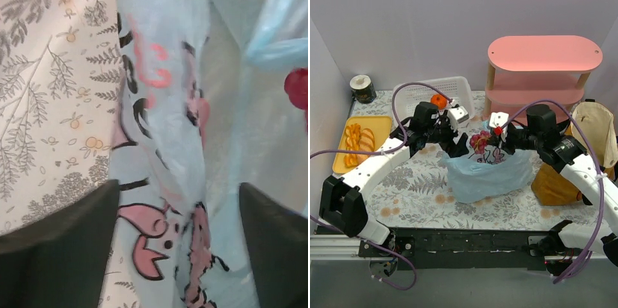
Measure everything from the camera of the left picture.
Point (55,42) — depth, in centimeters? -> It's about 30.1 cm away.
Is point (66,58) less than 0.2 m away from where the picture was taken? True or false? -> False
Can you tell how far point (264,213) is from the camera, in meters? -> About 0.101 m from the camera.
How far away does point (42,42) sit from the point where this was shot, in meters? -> About 0.300 m from the camera.
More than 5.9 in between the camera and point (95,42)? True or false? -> True
